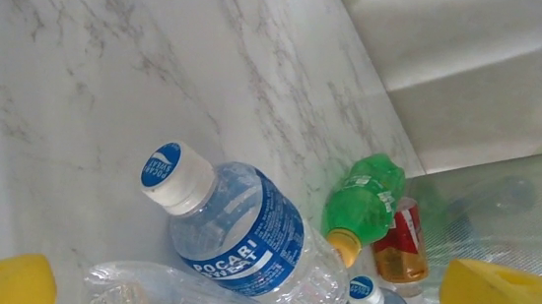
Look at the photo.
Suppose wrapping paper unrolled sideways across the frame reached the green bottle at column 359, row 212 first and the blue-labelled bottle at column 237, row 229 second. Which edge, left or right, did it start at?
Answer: Right.
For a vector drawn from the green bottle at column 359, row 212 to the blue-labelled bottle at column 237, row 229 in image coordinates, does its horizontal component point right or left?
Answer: Left.
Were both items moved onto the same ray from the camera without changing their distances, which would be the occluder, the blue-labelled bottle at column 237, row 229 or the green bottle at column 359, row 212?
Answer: The blue-labelled bottle.
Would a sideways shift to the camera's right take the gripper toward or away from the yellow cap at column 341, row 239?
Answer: Toward.
